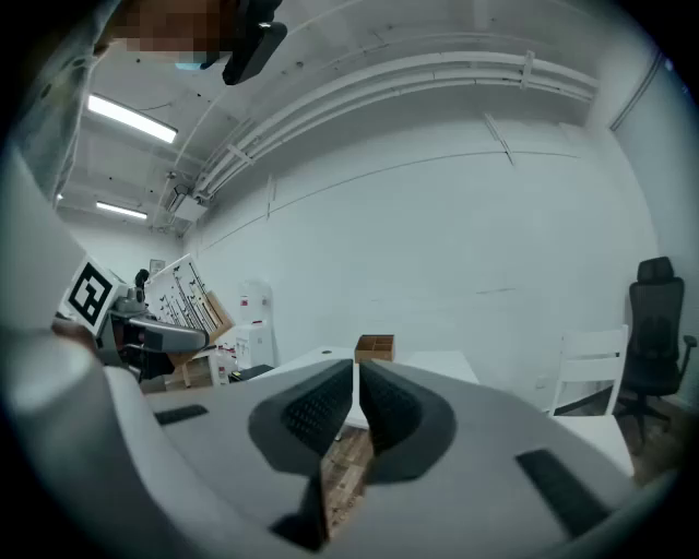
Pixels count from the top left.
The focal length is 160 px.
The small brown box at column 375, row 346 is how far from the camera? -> Depth: 82.1 centimetres.
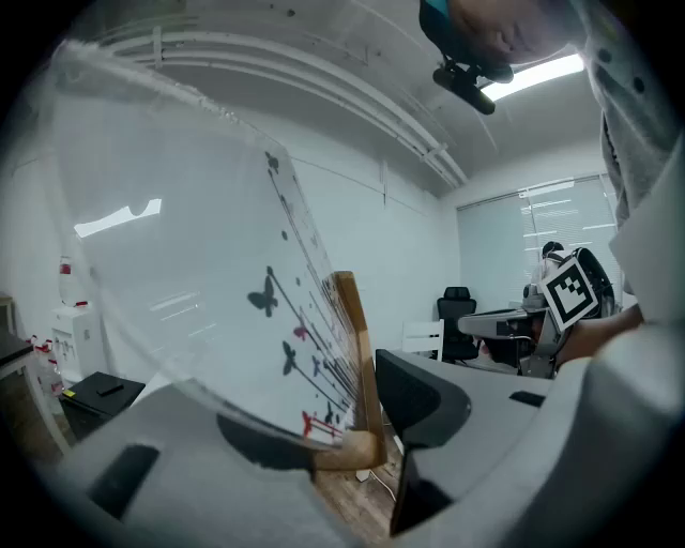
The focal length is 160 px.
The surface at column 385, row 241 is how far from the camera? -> Depth: 165.9 centimetres.
